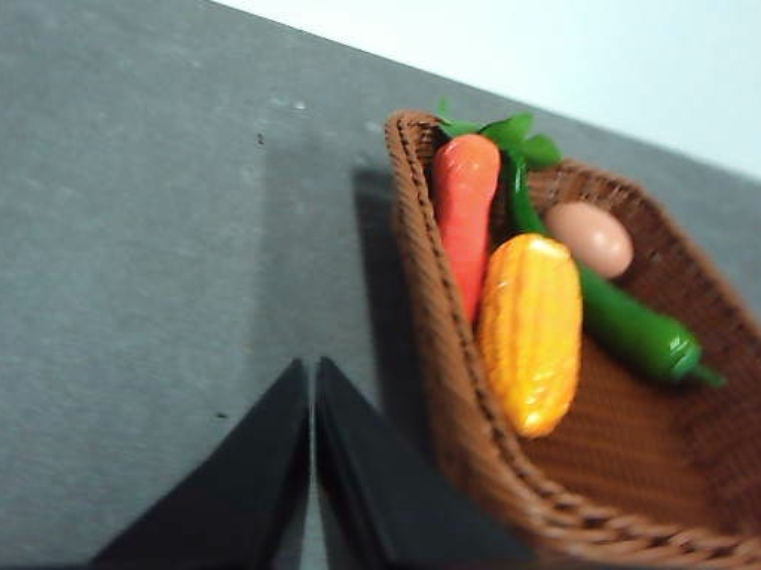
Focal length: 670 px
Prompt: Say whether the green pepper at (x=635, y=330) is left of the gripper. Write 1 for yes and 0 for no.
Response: 0

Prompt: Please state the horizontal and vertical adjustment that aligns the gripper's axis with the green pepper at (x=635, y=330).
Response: Right 17.1 cm; down 11.4 cm

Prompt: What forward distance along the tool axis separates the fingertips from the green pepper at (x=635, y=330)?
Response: About 21.3 cm

